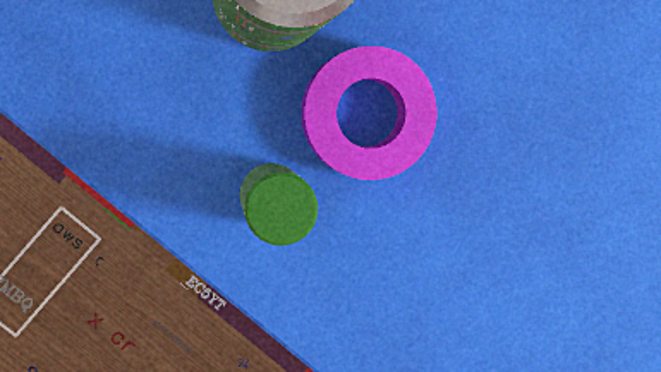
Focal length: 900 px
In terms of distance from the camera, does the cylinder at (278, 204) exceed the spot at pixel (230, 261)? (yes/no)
No.
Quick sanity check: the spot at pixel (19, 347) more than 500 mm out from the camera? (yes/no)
Yes.
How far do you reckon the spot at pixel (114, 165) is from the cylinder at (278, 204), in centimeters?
About 9.7 cm.
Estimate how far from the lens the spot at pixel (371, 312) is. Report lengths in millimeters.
About 438 mm.
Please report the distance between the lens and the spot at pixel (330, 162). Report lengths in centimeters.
About 41.0 cm.
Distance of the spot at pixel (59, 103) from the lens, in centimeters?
About 41.1 cm.
